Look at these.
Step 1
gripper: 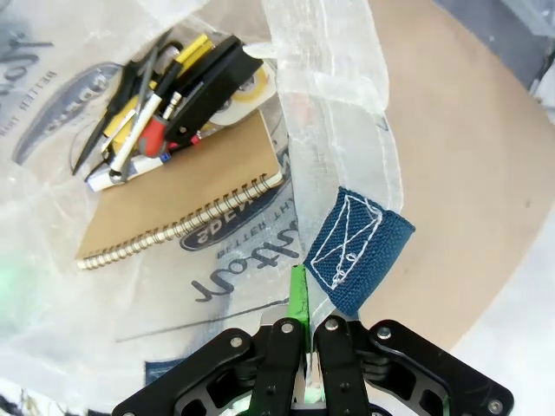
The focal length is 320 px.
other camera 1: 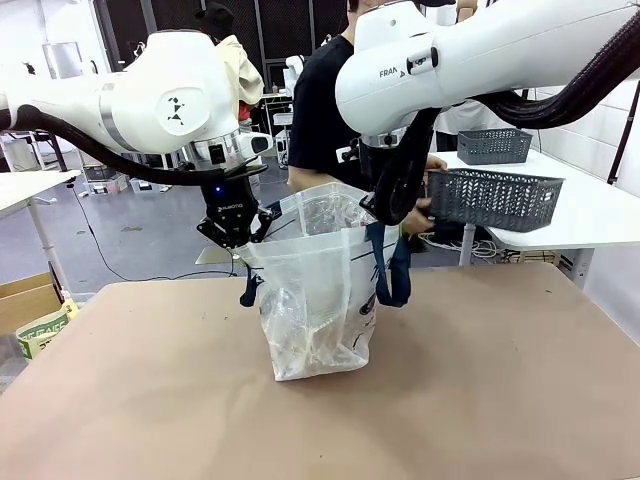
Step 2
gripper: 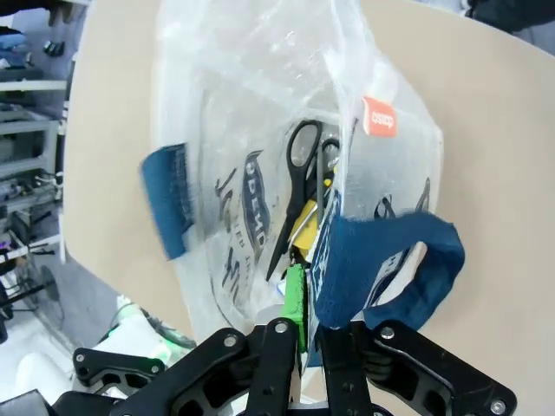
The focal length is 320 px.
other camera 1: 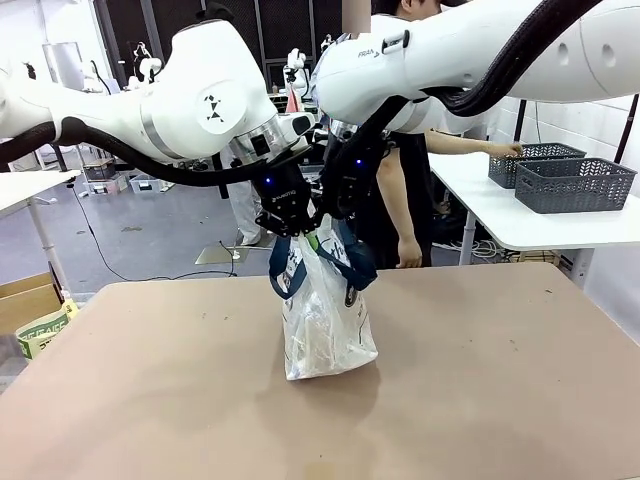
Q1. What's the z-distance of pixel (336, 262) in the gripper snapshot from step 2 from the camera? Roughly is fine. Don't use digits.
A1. four inches

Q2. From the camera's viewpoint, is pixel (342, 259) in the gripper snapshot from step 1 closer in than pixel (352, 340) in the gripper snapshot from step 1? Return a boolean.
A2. false

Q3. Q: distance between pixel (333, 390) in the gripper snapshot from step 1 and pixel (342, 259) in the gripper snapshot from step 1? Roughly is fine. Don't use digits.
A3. two inches

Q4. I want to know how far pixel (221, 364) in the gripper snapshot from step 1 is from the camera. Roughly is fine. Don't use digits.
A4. three inches

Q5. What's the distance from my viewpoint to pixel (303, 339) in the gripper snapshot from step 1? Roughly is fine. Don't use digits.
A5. four inches

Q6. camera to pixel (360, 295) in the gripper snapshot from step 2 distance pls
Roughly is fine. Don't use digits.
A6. four inches

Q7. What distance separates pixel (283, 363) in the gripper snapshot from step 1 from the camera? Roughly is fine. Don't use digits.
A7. three inches

